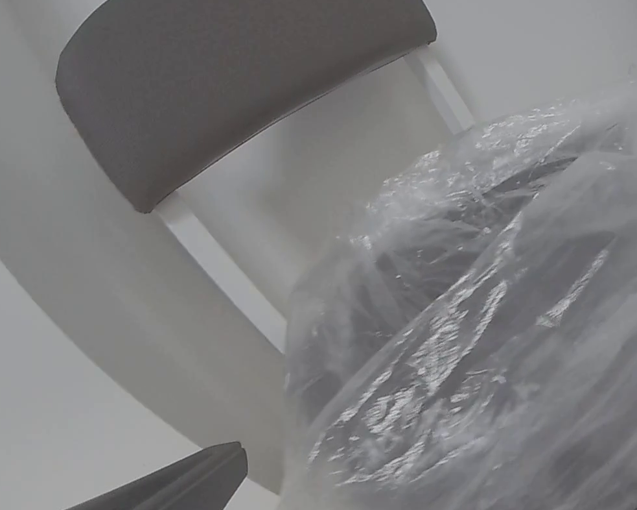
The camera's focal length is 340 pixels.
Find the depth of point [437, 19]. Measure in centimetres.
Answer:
It's 43.9 centimetres away.
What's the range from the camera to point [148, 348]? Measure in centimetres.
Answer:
It's 28.8 centimetres away.
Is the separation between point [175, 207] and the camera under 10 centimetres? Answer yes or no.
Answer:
No.
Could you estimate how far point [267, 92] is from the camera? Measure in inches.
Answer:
Close to 11.5 inches.
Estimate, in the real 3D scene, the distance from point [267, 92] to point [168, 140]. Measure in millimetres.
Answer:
They're about 94 millimetres apart.
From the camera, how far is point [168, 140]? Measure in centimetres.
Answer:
Approximately 27.1 centimetres.
